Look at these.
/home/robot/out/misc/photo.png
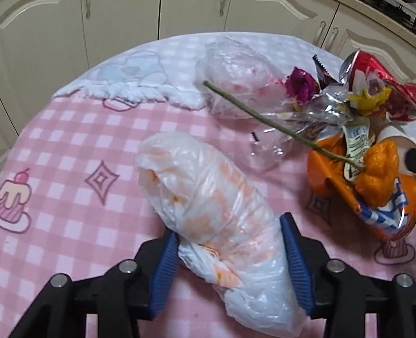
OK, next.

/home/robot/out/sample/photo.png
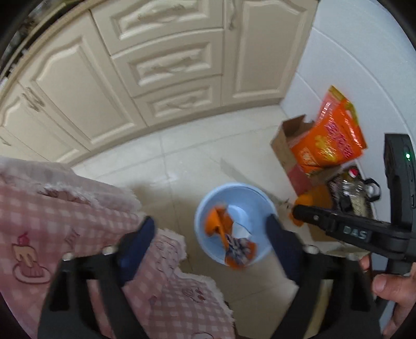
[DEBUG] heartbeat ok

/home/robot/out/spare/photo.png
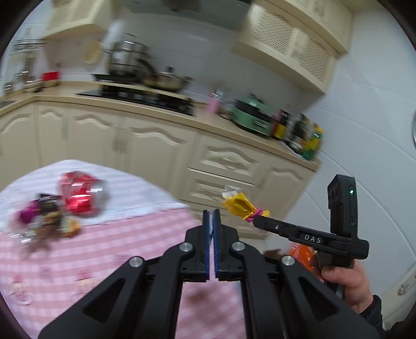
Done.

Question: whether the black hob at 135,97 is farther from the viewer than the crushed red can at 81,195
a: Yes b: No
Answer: a

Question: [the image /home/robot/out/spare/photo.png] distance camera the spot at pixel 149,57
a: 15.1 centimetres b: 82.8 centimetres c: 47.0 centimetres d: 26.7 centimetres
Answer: b

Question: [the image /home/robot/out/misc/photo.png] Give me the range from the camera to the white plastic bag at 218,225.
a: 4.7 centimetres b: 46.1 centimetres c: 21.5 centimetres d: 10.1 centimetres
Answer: d

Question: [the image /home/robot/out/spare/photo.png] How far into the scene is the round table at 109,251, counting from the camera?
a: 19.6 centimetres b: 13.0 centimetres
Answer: a

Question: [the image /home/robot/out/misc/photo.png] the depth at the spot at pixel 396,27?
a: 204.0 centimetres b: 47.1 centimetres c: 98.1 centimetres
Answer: b

